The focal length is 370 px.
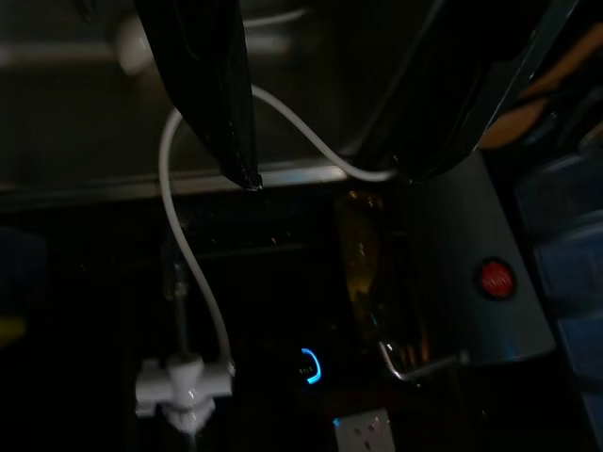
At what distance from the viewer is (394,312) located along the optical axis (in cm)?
52.9

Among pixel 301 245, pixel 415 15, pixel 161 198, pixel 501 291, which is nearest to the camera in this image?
pixel 415 15

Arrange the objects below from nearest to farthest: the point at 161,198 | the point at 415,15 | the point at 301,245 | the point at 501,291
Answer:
the point at 415,15 → the point at 501,291 → the point at 161,198 → the point at 301,245

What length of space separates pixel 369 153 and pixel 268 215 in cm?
19.0

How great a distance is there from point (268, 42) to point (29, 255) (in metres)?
0.431

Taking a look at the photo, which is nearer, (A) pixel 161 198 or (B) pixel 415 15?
(B) pixel 415 15

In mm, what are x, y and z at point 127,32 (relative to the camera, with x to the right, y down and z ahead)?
(-219, -250, 452)

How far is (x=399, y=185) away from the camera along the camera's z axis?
47.5cm

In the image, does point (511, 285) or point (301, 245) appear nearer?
point (511, 285)

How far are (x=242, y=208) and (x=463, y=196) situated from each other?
0.981 ft

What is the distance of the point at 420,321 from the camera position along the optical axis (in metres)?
0.465

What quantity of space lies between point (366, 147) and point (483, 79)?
0.399 meters

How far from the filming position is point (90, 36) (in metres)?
0.460

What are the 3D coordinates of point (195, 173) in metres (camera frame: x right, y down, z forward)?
(-0.141, -0.078, 0.481)

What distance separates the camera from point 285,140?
0.495 metres

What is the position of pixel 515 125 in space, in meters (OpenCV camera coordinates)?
(0.223, -0.114, 0.386)

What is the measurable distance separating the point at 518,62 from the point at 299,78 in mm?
465

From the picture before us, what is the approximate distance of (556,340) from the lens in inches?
20.39

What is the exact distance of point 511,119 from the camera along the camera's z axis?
0.367m

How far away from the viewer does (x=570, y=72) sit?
31.1cm

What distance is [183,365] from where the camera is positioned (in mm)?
328

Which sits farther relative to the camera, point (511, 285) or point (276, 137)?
point (276, 137)

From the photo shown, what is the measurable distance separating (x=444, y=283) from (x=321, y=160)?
0.713 ft
